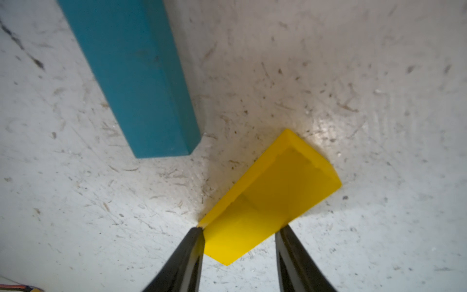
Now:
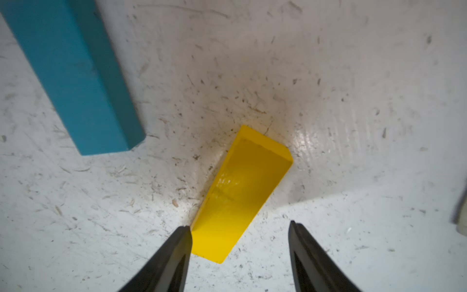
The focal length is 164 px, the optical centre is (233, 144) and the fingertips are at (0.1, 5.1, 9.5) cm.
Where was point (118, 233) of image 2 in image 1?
[163, 231]
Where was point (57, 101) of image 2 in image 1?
[113, 98]
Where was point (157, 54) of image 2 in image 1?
[226, 36]
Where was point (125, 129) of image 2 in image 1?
[184, 131]
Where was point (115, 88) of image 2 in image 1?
[174, 81]
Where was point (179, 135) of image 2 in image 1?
[241, 136]
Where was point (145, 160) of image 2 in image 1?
[198, 162]
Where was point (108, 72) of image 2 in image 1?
[167, 61]
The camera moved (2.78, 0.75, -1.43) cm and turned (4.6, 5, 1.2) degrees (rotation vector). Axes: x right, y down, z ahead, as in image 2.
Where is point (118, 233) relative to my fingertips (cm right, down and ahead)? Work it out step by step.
Same point in image 1: (163, 231)
Lens distortion: small
With the camera's turn undone = (163, 231) rotated by (-4.6, -5, -1.2) degrees = (144, 255)
Disparity in x = 144 - 118 = 26 px
Pixels from centre = 144 - 233 = -89 px
Depth = (focal length * move right - pixels from centre * move ahead) / disparity = (164 * 2.78 - (-89) * (-1.43)) / 26 = (455.92 - 127.27) / 26 = 328.65 / 26 = 12.6 cm
Right of the camera ~ -8.9 cm
Down from the camera ~ 6.3 cm
Offset = (right, down, depth) - fingertips = (-8.9, 6.3, 12.6) - (0.1, 5.1, 9.5) = (-9.0, 1.2, 3.1) cm
Is that point where the fingertips would close? no
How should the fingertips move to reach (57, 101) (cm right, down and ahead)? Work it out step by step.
Same point in image 1: (113, 98)
Lens distortion: small
With the camera's turn undone = (113, 98) rotated by (-4.6, -5, -1.2) degrees = (91, 112)
Disparity in x = 91 - 57 = 34 px
Pixels from centre = 91 - 233 = -142 px
Depth = (focal length * move right - pixels from centre * move ahead) / disparity = (164 * 2.78 - (-142) * (-1.43)) / 34 = (455.92 - 203.06) / 34 = 252.86 / 34 = 7.4 cm
Right of the camera ~ -8.0 cm
Down from the camera ~ -1.8 cm
Offset = (right, down, depth) - fingertips = (-8.0, -1.8, 7.4) - (0.1, 5.1, 9.5) = (-8.1, -6.9, -2.1) cm
Is that point where the fingertips would close? no
